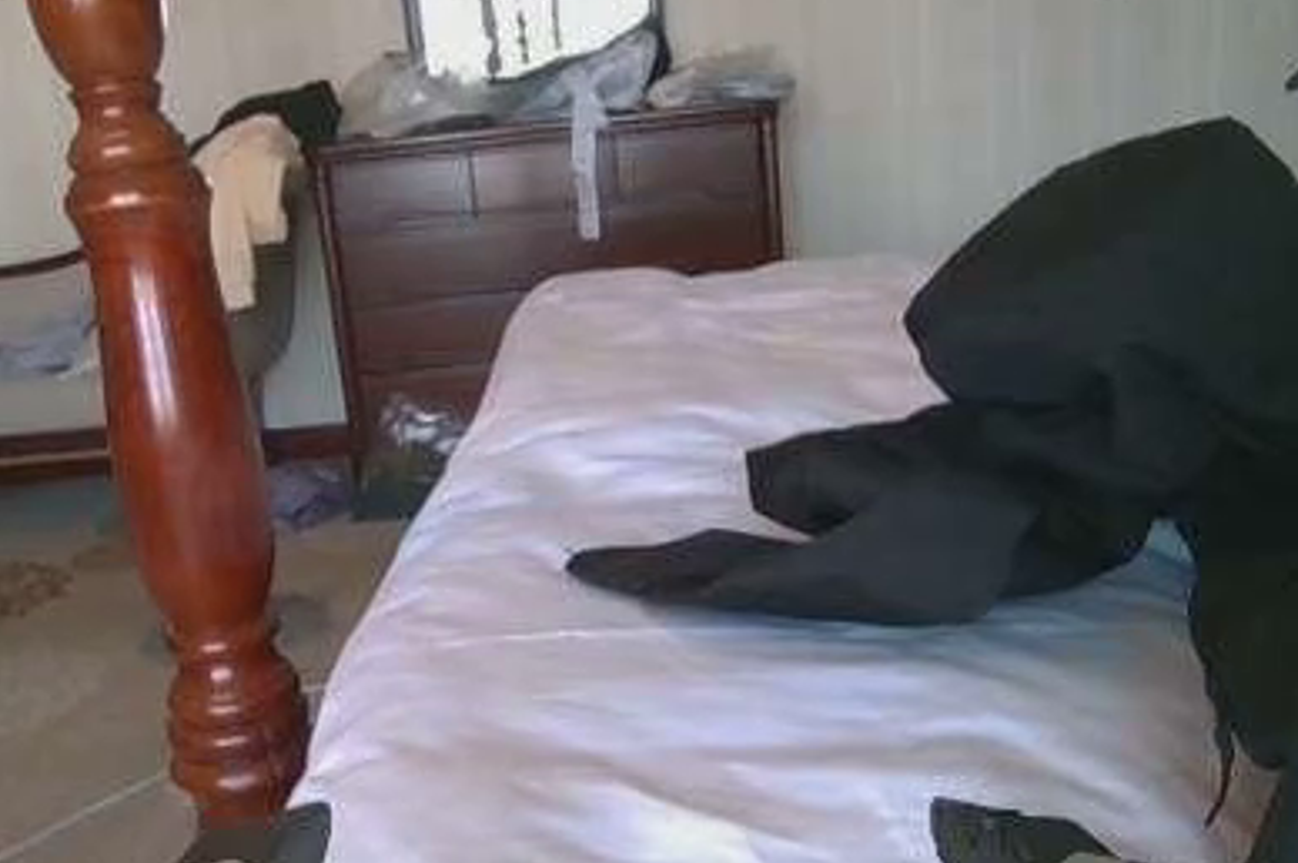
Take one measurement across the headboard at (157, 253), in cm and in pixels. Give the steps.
Real span: about 7.1 cm
Endpoints: (91, 266), (206, 244)
Span in the image = sqrt((206 - 91)^2 + (266 - 244)^2) = 117 px
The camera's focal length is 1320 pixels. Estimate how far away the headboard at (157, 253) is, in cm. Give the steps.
Distance = focal length * real span / span in the image = 1320 * 7.1 / 117 = 80.1 cm
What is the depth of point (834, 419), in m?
0.905
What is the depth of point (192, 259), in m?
0.830
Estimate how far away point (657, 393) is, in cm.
103.7
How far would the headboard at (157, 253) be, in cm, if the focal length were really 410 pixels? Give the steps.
Distance = focal length * real span / span in the image = 410 * 7.1 / 117 = 24.9 cm
